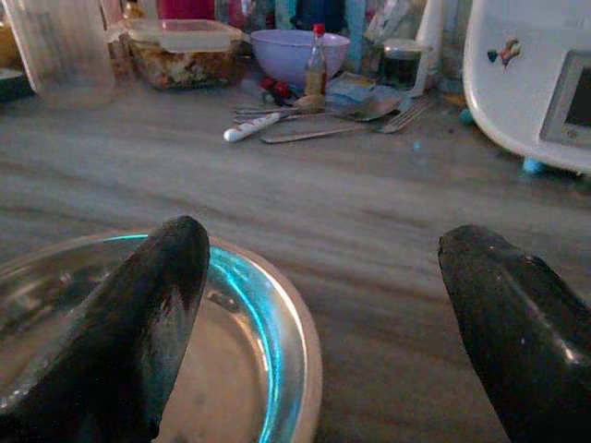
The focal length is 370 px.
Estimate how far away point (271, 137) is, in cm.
35.5
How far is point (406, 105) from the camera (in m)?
0.441
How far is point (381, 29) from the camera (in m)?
0.525
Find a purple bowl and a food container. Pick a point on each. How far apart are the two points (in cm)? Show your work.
Purple bowl: pixel (271, 51), depth ~ 47.5 cm
Food container: pixel (179, 54), depth ~ 45.3 cm
Offset in the image plane ~ 11.2 cm
Depth offset = 47.5 - 45.3 = 2.2 cm
Total distance = sqrt(offset in the image plane**2 + depth offset**2) = sqrt(11.2**2 + 2.2**2) = 11.4 cm
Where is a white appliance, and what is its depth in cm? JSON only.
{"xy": [528, 46], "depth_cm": 31.5}
